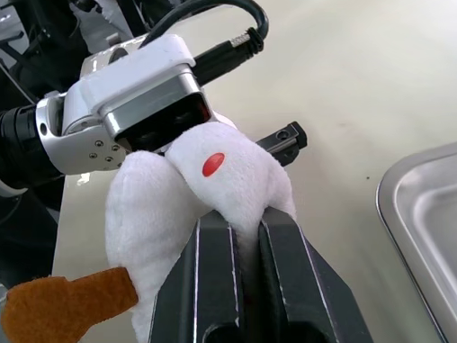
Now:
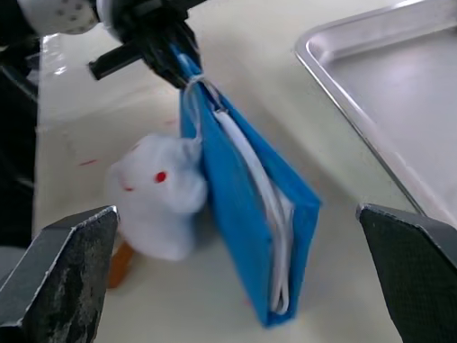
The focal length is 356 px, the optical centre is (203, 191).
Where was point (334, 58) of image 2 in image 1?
[433, 205]
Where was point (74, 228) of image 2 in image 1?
on the gripper
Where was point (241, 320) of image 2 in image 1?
out of view
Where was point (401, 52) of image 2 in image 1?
out of view
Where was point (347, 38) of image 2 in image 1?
out of view
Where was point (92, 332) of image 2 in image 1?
on the gripper
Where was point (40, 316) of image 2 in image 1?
on the gripper
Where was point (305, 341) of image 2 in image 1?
out of view
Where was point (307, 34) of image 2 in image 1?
[395, 170]
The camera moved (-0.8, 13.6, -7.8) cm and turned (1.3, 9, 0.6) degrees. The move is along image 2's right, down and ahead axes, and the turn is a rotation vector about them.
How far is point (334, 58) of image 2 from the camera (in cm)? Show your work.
In image 1: (433, 205)
Lens distortion: small
Corrected for the turn = (433, 205) rotated by (-1.3, -9, -0.6) degrees = (361, 210)
Parallax in y = 210 - 58 = 152 px
Pixels from centre = 210 - 191 = 19 px
Depth = (focal length * move down - pixels from centre * move ahead) / parallax = (356 * 13.6 - 19 * (-7.8)) / 152 = (4841.6 - (-148.2)) / 152 = 4989.8 / 152 = 32.8 cm
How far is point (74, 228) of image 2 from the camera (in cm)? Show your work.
In image 1: it moves with the camera, so can't triangulate
Depth by eye: about 7.3 cm
